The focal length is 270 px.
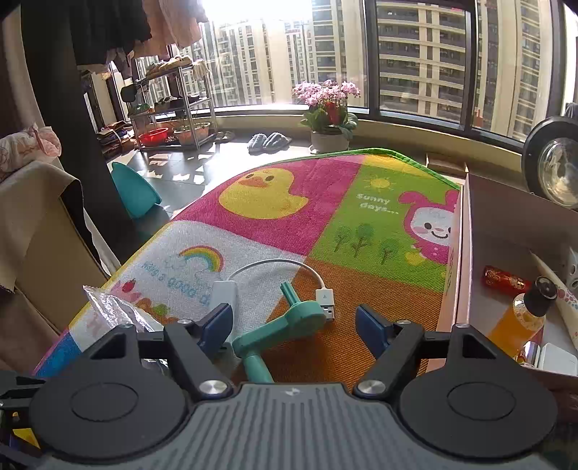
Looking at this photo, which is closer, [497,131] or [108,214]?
[108,214]

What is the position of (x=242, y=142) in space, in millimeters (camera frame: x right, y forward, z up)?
(-407, 2044, 814)

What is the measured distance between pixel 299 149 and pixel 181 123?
1.285m

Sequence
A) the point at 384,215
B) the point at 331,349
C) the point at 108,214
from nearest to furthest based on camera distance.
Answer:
the point at 331,349
the point at 384,215
the point at 108,214

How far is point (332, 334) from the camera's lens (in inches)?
7.40

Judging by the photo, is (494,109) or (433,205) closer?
(433,205)

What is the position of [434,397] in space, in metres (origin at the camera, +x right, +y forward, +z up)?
(0.032, 0.047, -0.035)

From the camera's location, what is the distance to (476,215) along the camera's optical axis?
0.760 ft

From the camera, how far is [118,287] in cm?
24.0

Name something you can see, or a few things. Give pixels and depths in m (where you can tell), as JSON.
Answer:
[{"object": "open pink box", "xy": [466, 253], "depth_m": 0.151}, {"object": "red tube", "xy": [506, 281], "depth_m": 0.186}, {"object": "shoe rack", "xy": [169, 108], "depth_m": 1.940}, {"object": "orange bottle", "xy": [520, 318]}, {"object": "flower pot", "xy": [331, 119], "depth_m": 1.529}]

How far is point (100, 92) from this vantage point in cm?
243.4

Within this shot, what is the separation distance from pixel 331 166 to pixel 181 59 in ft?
6.739

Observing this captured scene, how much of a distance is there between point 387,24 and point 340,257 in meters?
1.831

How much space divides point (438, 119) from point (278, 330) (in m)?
1.926

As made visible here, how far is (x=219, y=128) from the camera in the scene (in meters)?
2.270

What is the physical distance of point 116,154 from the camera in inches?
102.44

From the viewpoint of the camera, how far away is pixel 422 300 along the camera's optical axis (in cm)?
19.8

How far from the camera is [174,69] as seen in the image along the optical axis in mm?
1672
